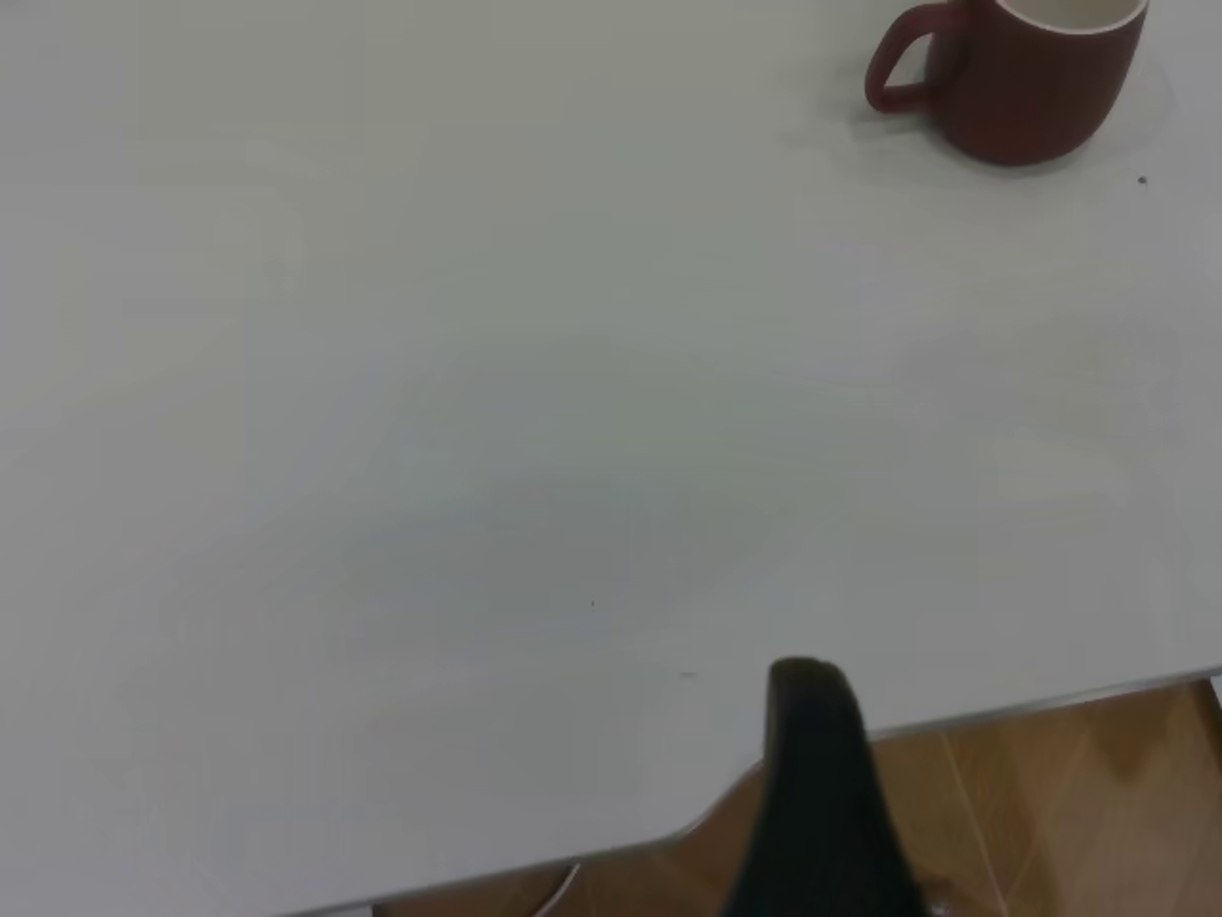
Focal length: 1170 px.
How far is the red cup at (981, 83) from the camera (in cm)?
53.5
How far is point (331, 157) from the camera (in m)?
0.595
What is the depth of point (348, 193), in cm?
58.5
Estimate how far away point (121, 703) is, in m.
0.477
